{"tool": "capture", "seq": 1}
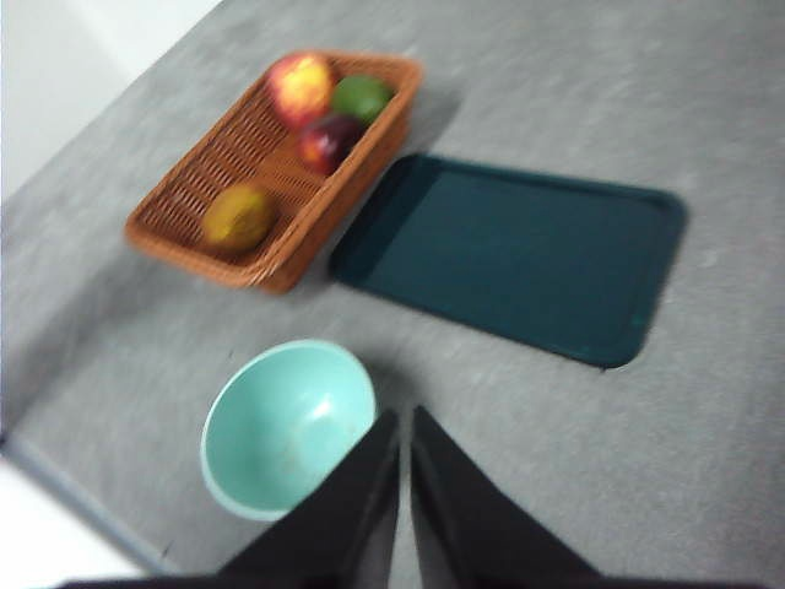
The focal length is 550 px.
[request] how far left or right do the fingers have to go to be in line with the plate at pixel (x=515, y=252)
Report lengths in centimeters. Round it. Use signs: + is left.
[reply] -9
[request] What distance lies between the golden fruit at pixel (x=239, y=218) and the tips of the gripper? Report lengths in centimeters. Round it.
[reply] 42
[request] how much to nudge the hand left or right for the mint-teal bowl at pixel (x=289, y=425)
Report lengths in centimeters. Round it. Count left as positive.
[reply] +9
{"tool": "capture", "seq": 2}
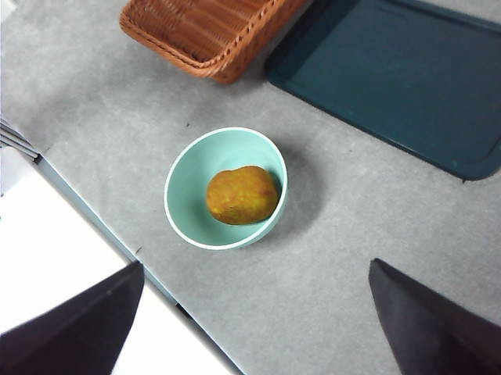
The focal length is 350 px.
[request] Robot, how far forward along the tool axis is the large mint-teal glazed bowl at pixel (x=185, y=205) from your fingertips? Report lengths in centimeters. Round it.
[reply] 22
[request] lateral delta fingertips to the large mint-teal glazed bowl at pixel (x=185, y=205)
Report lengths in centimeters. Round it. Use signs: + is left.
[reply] +7
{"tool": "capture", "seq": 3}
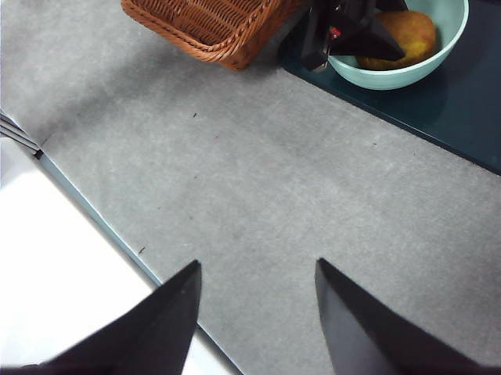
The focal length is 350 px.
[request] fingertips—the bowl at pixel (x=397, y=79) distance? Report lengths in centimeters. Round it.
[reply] 24
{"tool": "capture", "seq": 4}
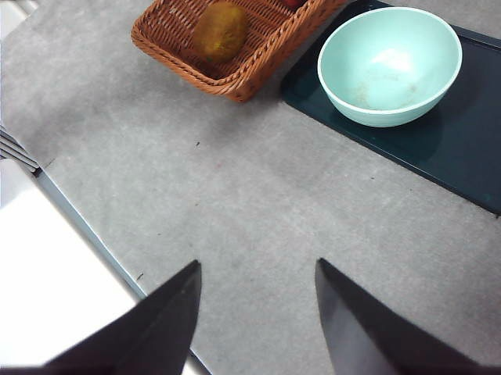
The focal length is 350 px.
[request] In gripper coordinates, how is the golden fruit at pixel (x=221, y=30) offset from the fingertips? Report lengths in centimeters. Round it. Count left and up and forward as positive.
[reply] +4, +9, +33
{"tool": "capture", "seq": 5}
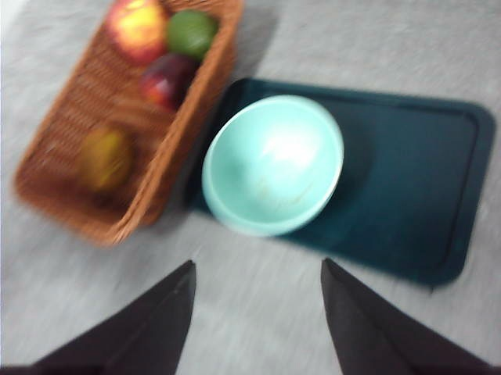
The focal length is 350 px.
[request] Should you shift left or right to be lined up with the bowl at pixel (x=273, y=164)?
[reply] right
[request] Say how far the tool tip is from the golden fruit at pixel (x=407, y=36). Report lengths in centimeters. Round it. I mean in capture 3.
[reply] 26
